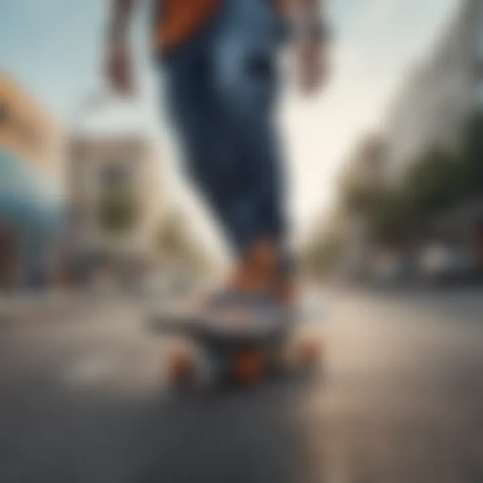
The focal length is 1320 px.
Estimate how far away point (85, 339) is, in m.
3.556
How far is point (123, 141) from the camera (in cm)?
332.8
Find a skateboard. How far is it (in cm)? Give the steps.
Location: (236, 348)
Edge pixels: (150, 329), (322, 351)
Apparent size = √((322 − 150)² + (351 − 329)²) = 173 px
True size ≈ 45.9 cm
Distance = focal length × true size ÷ apparent size = 1320 × 45.9 ÷ 173 = 350.2 cm
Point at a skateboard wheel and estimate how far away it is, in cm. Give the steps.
Location: (180, 367)
Edge pixels: (178, 351), (182, 382)
Apparent size = √((182 − 178)² + (382 − 351)²) = 31 px
True size ≈ 7.8 cm
Distance = focal length × true size ÷ apparent size = 1320 × 7.8 ÷ 31 = 332.1 cm
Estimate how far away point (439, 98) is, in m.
3.335
